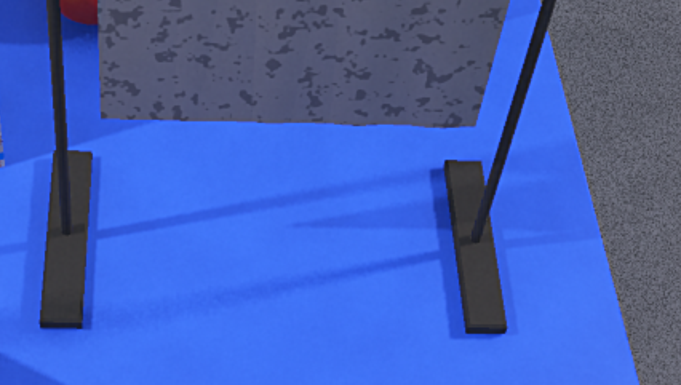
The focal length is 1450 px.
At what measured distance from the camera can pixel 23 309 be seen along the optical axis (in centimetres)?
104.7

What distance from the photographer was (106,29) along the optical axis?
901 millimetres

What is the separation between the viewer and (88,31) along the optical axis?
48.22 inches

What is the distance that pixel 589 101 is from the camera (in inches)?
88.03

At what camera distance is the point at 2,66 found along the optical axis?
1189mm

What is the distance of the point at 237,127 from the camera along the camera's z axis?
46.34 inches

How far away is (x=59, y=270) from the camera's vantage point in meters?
1.06

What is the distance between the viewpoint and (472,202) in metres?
1.14

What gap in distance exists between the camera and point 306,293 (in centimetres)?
108.3

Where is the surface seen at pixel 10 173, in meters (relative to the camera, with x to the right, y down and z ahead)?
(-0.256, -0.015, 1.122)
